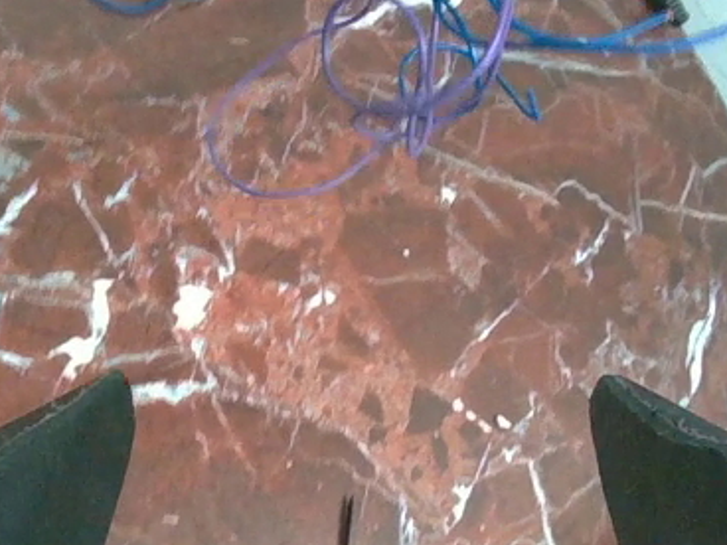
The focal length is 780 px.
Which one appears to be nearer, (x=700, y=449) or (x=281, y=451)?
(x=700, y=449)

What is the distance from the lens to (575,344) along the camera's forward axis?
1.501ft

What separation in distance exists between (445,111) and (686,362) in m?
0.234

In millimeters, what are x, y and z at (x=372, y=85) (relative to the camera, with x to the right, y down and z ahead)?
(5, -103, 431)

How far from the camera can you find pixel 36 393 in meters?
0.285

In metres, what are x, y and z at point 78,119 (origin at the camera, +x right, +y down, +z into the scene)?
(-0.121, -0.065, 0.329)

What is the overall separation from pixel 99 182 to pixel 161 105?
0.051 meters

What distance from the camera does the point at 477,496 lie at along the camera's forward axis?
38.3 cm

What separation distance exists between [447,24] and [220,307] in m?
0.250

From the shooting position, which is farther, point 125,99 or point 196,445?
point 125,99

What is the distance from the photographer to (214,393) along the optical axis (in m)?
0.324

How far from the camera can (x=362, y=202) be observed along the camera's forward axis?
1.317ft

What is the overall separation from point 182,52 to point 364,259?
13.2 cm

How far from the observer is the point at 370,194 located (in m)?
0.405

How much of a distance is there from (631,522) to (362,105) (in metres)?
0.327

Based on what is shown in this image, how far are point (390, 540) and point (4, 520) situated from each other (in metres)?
0.270

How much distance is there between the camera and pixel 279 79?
0.396m

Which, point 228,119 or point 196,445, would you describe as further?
point 228,119

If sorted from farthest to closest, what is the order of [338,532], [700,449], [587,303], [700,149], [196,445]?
1. [700,149]
2. [587,303]
3. [338,532]
4. [196,445]
5. [700,449]

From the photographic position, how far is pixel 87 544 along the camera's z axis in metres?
0.127

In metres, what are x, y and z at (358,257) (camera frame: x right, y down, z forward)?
(-0.002, -0.007, 0.389)

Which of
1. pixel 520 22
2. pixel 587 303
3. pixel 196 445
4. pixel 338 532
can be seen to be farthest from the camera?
pixel 520 22

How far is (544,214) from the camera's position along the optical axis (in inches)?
18.88
